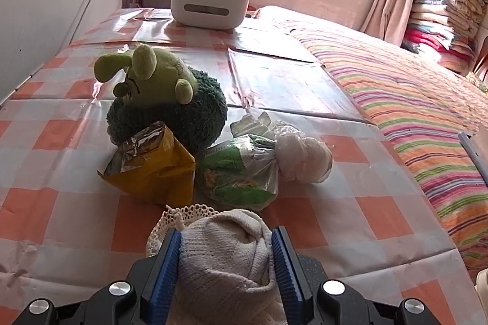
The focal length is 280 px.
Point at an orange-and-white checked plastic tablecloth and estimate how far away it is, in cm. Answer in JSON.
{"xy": [12, 143], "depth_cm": 24.2}
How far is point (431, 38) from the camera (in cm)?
182.2
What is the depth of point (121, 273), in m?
0.17
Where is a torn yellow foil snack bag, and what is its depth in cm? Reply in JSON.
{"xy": [151, 166], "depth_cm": 18.2}
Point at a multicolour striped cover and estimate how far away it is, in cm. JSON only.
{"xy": [448, 125], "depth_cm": 48.0}
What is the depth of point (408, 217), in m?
0.25
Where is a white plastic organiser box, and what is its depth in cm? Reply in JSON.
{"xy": [210, 2], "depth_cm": 59.8}
